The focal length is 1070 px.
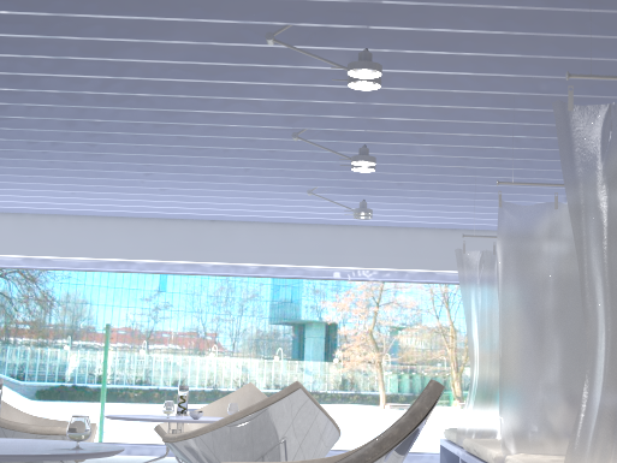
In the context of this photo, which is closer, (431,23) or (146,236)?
(431,23)

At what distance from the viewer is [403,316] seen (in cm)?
1299

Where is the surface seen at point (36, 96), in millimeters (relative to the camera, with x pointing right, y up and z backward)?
(-1740, 870, -6976)

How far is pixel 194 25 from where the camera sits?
5.53m

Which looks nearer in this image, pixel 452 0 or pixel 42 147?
pixel 452 0

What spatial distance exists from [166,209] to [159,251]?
1.82 ft

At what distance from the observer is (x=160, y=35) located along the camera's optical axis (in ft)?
18.2

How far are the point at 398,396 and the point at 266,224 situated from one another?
2.93 meters

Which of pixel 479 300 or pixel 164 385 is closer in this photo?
pixel 479 300

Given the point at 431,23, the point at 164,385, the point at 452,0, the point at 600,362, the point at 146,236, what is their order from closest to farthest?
1. the point at 600,362
2. the point at 452,0
3. the point at 431,23
4. the point at 146,236
5. the point at 164,385

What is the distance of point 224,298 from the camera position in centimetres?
1312

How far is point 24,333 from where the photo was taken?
43.2 ft

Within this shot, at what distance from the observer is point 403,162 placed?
822cm

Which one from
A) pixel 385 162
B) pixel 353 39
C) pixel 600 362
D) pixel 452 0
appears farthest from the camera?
pixel 385 162

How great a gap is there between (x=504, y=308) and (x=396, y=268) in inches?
201

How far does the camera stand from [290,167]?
862 centimetres

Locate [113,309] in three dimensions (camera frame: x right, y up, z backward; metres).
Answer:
(-2.34, -0.93, -13.17)

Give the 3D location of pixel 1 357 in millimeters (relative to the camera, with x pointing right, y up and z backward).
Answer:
(-3639, -1493, -13151)

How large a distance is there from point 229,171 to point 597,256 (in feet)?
17.4

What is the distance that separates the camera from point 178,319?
1312 centimetres

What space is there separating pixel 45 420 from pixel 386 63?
10.3 feet

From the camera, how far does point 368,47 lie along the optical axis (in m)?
5.47

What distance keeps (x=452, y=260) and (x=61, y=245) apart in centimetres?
413
